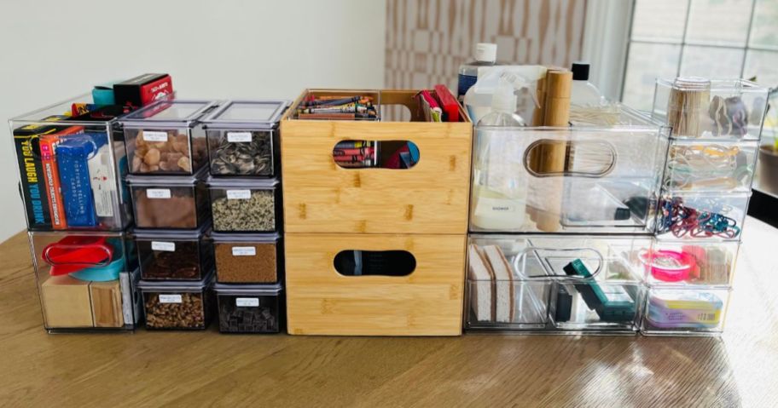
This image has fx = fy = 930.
Q1. What is the distance between the camera and the bamboo storage crate at (x=376, y=186) (cm)?
A1. around 120 cm

Q2. The clear plastic bin at (x=567, y=175) and the bamboo storage crate at (x=376, y=186): distance (cm)?
A2. around 26 cm

Q3. depth from camera for the small clear container at (x=711, y=107)
Give it in cm.
A3. around 122 cm

Q4. Give an estimate of the distance between the stacked clear storage bin at (x=699, y=200) and the small clear container at (x=711, y=107). Give it in cm.
A4. around 12 cm

Q5. Work out how far the point at (x=15, y=304) is from the point at (x=723, y=339). Give it in cm.
A5. around 98 cm

Q6. What depth does the camera see the clear plastic bin at (x=567, y=175) at (cm)?
A6. around 125 cm

Q7. What depth does the camera see the stacked clear storage bin at (x=699, y=200) at (cm)?
A7. around 124 cm

Q8. What's the z-distance of the point at (x=15, y=304) from the camera (cm)?
A8. around 131 cm

